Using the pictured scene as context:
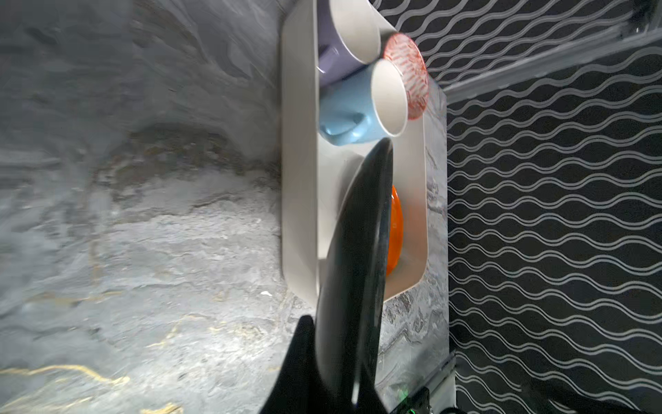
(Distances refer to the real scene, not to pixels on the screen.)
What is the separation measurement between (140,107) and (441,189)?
0.677 meters

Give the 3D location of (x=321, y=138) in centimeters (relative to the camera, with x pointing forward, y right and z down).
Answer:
(33.4, -0.6, -7.5)

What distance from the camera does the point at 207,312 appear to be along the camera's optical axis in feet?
0.732

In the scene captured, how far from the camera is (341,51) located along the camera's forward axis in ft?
0.781

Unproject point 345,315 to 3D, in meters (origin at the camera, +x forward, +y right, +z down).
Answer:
(0.062, 0.005, 0.030)

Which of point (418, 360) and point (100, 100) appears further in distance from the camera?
point (418, 360)

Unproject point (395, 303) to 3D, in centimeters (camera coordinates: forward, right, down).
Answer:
(46.2, 13.9, 20.4)

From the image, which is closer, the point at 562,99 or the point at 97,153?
the point at 97,153

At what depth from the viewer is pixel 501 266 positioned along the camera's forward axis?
0.620m

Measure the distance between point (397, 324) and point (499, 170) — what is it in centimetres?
49.8

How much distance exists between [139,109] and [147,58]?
43 mm

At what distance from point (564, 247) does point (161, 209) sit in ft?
2.554

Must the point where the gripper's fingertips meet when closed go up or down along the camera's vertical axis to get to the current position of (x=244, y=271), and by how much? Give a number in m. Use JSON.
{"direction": "down", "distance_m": 0.027}

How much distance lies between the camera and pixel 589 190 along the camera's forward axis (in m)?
0.520

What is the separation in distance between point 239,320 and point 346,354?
223 millimetres

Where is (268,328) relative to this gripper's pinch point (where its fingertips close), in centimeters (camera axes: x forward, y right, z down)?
(17.3, -6.5, 9.4)

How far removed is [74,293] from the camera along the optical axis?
16.3 cm

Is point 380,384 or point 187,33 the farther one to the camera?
point 380,384

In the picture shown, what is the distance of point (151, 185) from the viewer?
19.5cm

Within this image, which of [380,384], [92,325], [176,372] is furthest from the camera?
[380,384]

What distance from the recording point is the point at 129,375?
0.597 ft

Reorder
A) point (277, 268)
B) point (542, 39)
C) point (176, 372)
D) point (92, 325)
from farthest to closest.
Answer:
point (542, 39)
point (277, 268)
point (176, 372)
point (92, 325)

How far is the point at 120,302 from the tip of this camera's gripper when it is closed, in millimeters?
183

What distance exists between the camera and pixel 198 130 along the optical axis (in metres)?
0.221

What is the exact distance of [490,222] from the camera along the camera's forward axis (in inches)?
25.57

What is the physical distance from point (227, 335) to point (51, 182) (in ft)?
0.600

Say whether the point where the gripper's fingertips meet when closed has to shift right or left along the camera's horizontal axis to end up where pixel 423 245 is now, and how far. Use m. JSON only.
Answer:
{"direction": "right", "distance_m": 0.166}
